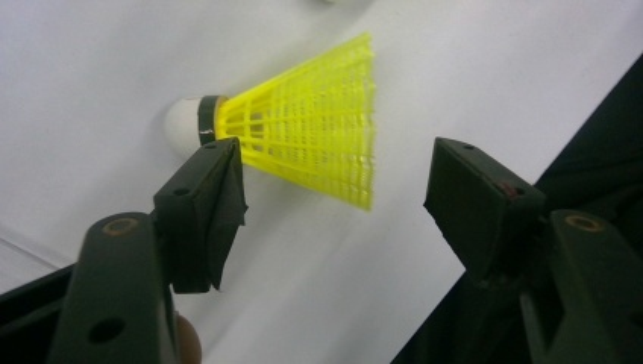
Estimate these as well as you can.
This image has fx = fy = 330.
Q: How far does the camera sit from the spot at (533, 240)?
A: Roughly 0.079 m.
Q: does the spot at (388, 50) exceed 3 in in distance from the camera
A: Yes
